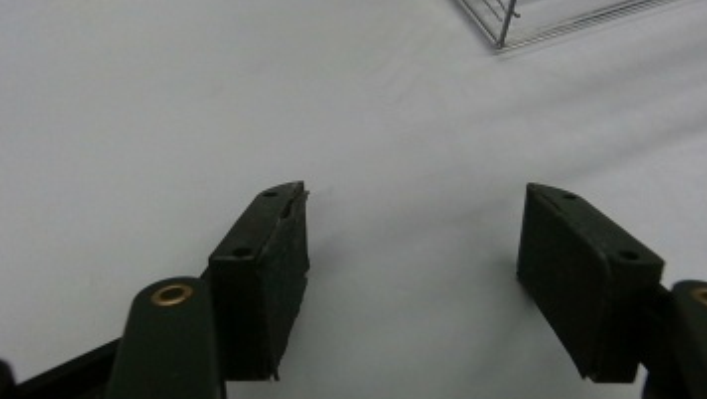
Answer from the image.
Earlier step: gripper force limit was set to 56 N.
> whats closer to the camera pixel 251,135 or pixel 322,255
pixel 322,255
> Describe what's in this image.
Two black gripper fingers are over a plain, pale surface, with the corner of a metal wire rack or basket at the top right.
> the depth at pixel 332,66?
~15.1 cm
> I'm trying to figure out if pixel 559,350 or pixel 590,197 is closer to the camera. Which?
pixel 559,350
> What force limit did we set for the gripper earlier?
56 N
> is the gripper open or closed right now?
Open, nothing between the fingers
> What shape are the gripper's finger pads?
They're chunky, roughly rectangular blocks with tapered tips.
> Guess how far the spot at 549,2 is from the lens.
~16.3 cm
